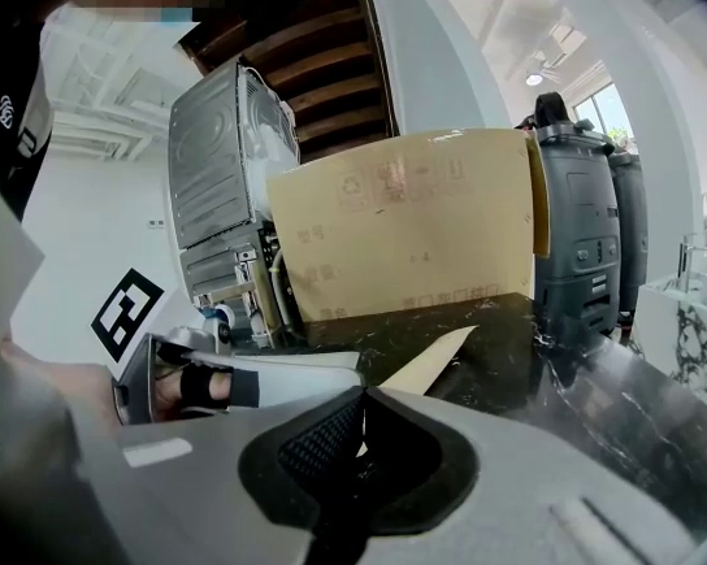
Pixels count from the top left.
Question: How far away does pixel (x=525, y=148) sit from the point where this was shot?
(A) 426 mm (B) 134 mm (C) 75 mm (D) 239 mm
Answer: D

Question: How distant is pixel (x=529, y=257) from pixel (x=199, y=282)?
(A) 1849 mm (B) 666 mm (C) 400 mm (D) 1110 mm
Answer: D

Question: Which is the more distant of pixel (x=348, y=201) and pixel (x=341, y=438)?
(A) pixel (x=348, y=201) (B) pixel (x=341, y=438)
Answer: A

Question: Could you estimate how far pixel (x=397, y=182) is from the camera?
(A) 299 mm (B) 78 mm (C) 40 mm (D) 153 mm
Answer: A

Question: From where this photo was taken, how far away is pixel (x=199, y=282)?
(A) 749 mm (B) 1537 mm
Answer: A

Question: From the camera, how far is pixel (x=529, y=257)?
(A) 137 mm (B) 63 mm (C) 299 mm
Answer: C

Question: How far do you reckon pixel (x=341, y=438) is from pixel (x=525, y=148)?
(A) 282 mm (B) 100 mm (C) 168 mm (D) 472 mm
Answer: D

Question: Camera distance of pixel (x=285, y=208)?
(A) 348 mm (B) 1153 mm (C) 2099 mm (D) 633 mm
Answer: A

